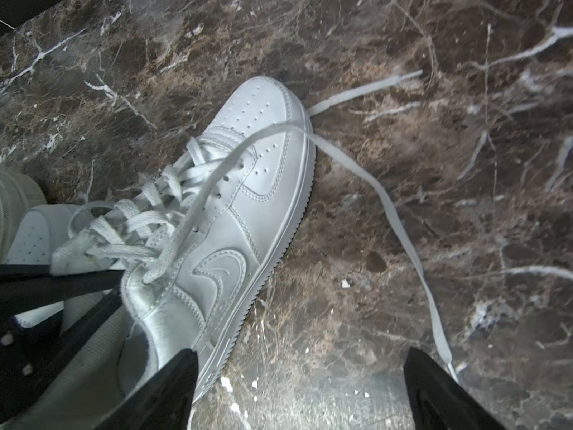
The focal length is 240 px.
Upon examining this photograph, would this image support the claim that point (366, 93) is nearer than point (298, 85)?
Yes

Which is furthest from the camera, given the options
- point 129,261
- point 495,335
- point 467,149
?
point 467,149

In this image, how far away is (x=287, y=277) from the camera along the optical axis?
0.218 metres

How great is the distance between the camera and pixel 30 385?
0.436 ft

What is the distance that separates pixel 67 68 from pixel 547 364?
63.4 centimetres

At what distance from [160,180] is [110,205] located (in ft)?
0.592

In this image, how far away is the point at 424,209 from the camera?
0.190 m

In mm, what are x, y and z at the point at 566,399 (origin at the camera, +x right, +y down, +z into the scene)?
(181, 110, 142)

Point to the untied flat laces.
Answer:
[398,223]

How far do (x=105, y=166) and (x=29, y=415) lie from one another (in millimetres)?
265

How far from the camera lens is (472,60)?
19.7 cm

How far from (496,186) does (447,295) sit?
0.086 metres

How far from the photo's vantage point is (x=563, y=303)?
0.494ft

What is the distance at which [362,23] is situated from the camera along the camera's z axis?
0.237 metres

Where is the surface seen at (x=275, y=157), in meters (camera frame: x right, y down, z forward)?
(-0.008, -0.043, 0.199)

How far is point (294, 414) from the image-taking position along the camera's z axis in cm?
19.6

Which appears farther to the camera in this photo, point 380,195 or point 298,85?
point 298,85

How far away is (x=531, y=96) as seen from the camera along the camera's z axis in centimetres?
17.8
